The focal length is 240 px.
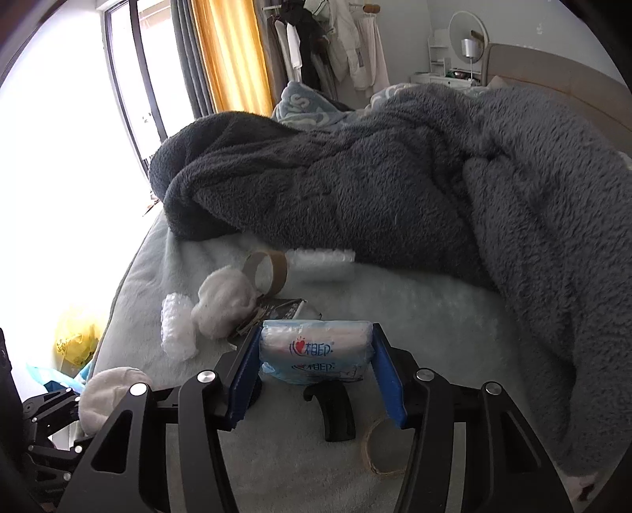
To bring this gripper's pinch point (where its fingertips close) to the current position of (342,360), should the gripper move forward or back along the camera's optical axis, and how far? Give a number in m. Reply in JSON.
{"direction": "back", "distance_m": 0.024}

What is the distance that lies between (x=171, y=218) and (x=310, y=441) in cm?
33.3

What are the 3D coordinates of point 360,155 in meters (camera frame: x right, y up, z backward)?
(0.055, 0.136, -0.272)

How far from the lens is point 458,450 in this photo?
106mm

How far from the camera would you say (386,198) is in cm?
22.8

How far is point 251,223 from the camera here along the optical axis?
27.5 cm

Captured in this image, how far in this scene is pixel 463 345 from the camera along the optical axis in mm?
169

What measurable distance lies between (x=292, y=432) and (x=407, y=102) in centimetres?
43.6

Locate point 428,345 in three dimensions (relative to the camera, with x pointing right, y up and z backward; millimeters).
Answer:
(92, -65, -176)

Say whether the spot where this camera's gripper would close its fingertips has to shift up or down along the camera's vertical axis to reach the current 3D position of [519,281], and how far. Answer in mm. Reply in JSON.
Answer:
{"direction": "up", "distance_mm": 26}

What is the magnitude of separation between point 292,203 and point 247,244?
101mm

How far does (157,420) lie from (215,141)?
0.384 metres

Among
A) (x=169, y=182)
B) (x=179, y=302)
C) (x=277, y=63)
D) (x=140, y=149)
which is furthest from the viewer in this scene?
(x=140, y=149)

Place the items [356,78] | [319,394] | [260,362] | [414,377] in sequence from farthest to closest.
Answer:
[356,78]
[319,394]
[260,362]
[414,377]

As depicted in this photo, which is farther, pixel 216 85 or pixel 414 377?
pixel 216 85

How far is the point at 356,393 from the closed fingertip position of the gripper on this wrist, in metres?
0.068

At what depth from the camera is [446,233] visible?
20.7 centimetres

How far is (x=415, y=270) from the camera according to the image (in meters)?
0.246

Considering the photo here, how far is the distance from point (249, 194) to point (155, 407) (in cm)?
24.7

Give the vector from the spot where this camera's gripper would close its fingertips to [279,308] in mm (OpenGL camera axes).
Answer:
(-30, 3, -58)

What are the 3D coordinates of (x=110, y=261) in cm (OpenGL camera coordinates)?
(-135.8, 2.8, -118.2)

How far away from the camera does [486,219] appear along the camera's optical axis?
165 millimetres

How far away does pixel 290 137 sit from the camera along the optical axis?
14.31 inches

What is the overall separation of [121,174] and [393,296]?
2.221 m

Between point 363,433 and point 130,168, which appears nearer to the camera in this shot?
point 363,433

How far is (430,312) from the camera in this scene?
0.659 ft

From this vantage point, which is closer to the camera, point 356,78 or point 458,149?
point 458,149
